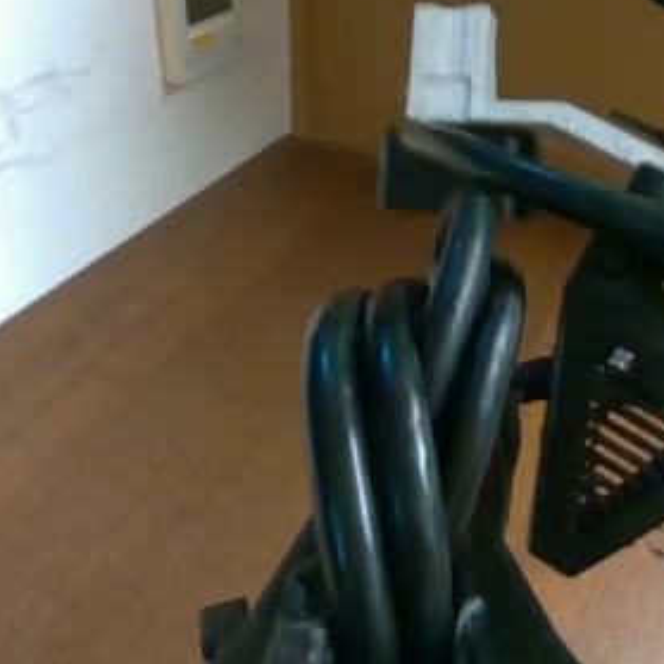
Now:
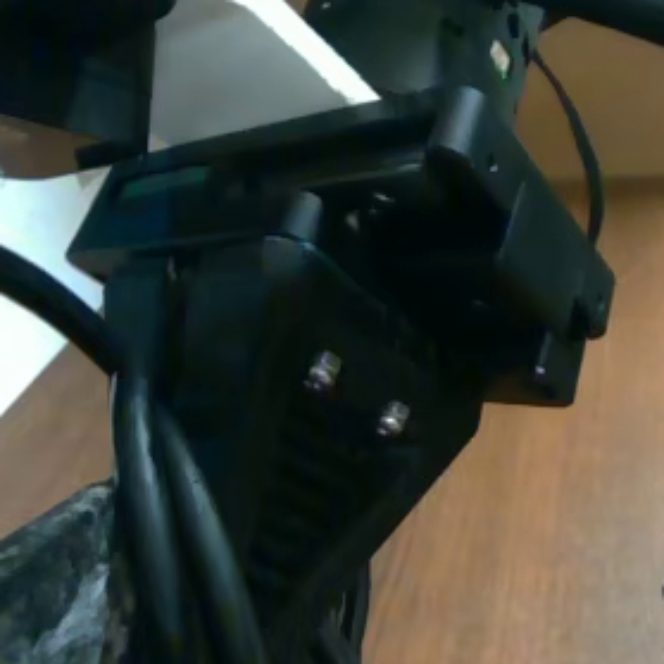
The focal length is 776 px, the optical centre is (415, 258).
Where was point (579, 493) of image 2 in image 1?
[614, 590]
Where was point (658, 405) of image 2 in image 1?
out of view
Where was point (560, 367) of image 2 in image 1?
moved
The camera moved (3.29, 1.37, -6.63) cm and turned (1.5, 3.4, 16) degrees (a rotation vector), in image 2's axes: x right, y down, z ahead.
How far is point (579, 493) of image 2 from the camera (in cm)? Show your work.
In image 1: (614, 590)
Lens distortion: small
With the camera's turn undone = (614, 590) rotated by (-1.5, -3.4, -16) degrees = (654, 547)
Parallax in x = 654 − 579 = 75 px
Pixels from centre = 654 − 415 = 239 px
Depth = (focal length × move right − pixels from centre × move ahead) ÷ parallax = (776 × 3.29 − 239 × (-6.63)) ÷ 75 = (2553.04 − (-1584.57)) ÷ 75 = 4137.61 ÷ 75 = 55.2 cm
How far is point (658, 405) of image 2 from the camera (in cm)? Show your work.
In image 1: out of view, so can't triangulate
Depth by eye ≈ 60.8 cm
